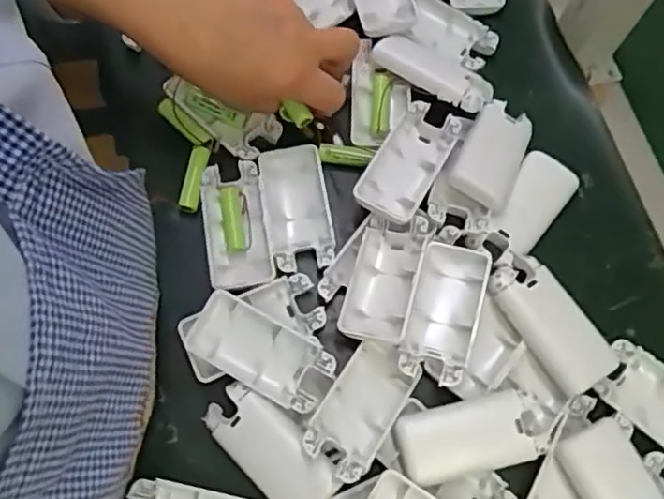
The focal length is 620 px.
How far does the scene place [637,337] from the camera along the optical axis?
439 millimetres

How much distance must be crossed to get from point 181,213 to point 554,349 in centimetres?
28.2

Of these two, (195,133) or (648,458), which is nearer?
(648,458)

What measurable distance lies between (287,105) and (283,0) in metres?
0.069

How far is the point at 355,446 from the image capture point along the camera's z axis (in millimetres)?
393

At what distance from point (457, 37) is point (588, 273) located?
0.704 ft

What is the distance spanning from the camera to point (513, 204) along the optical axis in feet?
1.492

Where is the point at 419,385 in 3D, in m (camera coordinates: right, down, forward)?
(0.059, 0.092, 0.419)

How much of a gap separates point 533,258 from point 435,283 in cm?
7.1

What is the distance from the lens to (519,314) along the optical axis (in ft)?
1.379

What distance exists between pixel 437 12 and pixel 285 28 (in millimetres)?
160

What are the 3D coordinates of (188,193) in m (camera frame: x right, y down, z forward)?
(-0.105, -0.041, 0.454)

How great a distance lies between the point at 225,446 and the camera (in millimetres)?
400

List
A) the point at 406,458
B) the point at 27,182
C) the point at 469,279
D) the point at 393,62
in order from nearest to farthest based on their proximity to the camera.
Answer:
the point at 27,182
the point at 406,458
the point at 469,279
the point at 393,62

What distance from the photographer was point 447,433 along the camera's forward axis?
39.5 centimetres

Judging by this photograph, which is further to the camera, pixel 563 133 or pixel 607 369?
pixel 563 133

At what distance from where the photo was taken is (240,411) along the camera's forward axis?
396mm

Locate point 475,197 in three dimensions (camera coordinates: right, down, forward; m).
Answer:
(0.102, -0.037, 0.442)

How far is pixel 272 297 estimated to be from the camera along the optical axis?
1.440ft

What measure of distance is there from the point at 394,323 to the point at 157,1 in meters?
0.256

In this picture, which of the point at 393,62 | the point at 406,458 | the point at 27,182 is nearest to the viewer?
the point at 27,182

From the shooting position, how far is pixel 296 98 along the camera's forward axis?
42.8 centimetres

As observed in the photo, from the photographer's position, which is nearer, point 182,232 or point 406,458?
point 406,458
